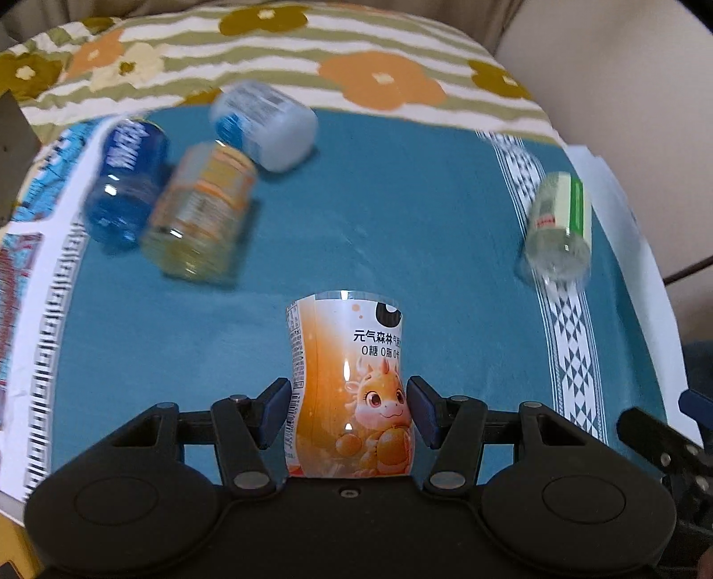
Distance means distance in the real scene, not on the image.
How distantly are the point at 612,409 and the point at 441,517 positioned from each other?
0.296m

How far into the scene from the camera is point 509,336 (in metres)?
0.238

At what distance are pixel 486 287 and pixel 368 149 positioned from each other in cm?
16.3

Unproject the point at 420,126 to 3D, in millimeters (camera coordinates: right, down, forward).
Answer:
(75, -195, 311)

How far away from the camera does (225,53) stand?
0.595m

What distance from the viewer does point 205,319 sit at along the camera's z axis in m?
0.205

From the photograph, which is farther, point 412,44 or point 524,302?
point 412,44

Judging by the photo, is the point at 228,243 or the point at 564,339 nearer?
the point at 228,243

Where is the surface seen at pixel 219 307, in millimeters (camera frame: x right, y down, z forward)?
(-87, -1, 210)

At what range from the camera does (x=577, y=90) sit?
652 mm

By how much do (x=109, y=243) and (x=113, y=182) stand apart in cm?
5.6

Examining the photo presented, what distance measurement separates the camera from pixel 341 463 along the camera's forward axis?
11.5cm

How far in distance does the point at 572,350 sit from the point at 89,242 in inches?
16.57

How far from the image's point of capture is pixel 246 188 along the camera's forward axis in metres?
0.204

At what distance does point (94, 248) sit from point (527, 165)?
1.461ft

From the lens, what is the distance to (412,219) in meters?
0.260

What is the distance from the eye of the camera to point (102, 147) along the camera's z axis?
0.176 meters

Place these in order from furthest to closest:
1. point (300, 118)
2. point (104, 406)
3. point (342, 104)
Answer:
1. point (342, 104)
2. point (300, 118)
3. point (104, 406)

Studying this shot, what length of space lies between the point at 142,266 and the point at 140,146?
0.089 m

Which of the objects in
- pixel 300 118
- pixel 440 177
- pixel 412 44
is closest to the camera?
pixel 300 118

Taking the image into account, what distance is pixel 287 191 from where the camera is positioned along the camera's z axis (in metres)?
0.250

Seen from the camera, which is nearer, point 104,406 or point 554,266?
point 104,406

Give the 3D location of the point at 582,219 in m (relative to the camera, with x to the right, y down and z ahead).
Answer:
(0.192, -0.074, 0.218)
